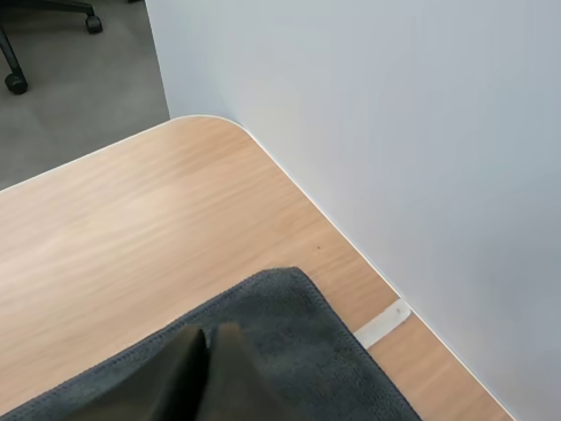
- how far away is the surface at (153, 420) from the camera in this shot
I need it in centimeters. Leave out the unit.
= 6.5
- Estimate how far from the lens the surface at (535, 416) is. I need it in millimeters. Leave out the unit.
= 215
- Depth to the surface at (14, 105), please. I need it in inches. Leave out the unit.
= 55.3
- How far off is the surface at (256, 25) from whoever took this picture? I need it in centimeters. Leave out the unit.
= 25.8
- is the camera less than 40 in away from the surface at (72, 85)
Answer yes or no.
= No
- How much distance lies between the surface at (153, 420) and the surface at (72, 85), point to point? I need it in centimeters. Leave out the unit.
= 161.9
